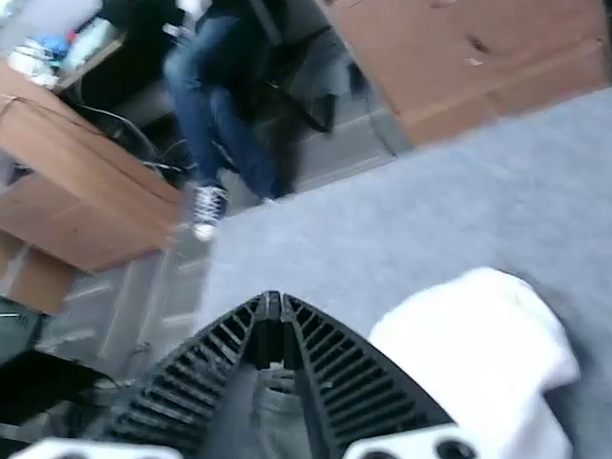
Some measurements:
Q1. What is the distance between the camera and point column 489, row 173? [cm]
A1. 49.0 centimetres.

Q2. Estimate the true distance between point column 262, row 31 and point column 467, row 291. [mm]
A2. 1624 millimetres.

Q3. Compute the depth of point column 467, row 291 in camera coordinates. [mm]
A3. 420 millimetres.

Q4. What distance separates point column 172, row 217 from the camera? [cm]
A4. 228.1 centimetres.

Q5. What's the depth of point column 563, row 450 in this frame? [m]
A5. 0.339 metres.

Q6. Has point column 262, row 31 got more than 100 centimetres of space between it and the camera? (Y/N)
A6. Y.

